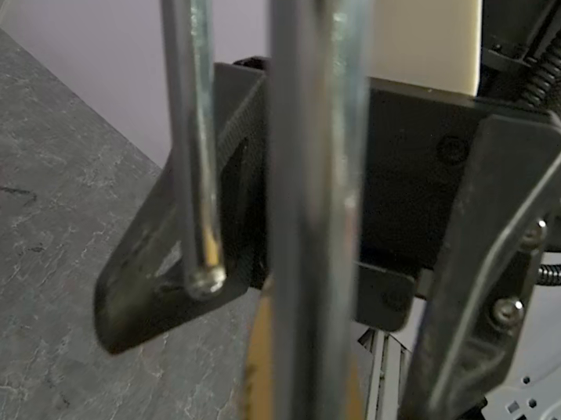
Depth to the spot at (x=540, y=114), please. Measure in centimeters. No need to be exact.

14

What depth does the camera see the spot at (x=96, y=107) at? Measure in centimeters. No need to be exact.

77

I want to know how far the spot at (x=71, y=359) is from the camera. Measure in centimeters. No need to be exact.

42

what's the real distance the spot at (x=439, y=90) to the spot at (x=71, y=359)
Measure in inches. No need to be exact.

14

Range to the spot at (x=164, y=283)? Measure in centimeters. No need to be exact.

11

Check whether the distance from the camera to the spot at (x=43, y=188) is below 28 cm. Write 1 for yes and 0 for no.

0

